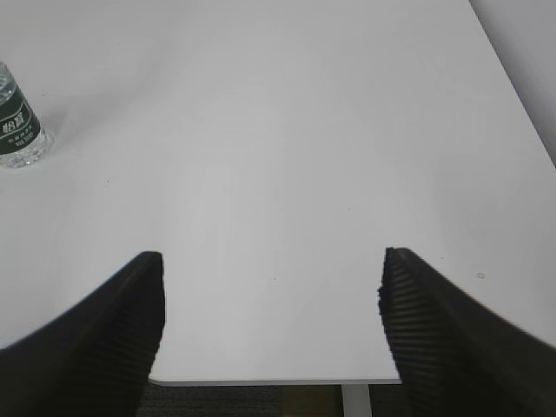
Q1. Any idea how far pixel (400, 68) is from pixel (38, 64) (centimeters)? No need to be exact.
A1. Pixel (400, 68) and pixel (38, 64) are 46 cm apart.

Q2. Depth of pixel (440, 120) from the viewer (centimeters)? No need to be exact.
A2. Seen from the camera, pixel (440, 120) lies at a depth of 51 cm.

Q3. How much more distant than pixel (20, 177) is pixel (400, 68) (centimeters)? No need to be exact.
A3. Relative to the camera, pixel (400, 68) is deeper than pixel (20, 177) by 13 cm.

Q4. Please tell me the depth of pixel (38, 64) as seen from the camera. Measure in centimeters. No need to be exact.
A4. The range from the camera to pixel (38, 64) is 54 cm.

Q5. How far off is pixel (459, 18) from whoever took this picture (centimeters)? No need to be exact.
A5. The camera's distance to pixel (459, 18) comes out to 64 cm.

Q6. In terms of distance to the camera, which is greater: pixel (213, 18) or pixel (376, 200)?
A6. In terms of distance to the camera, between pixel (213, 18) and pixel (376, 200) the larger belongs to pixel (213, 18).

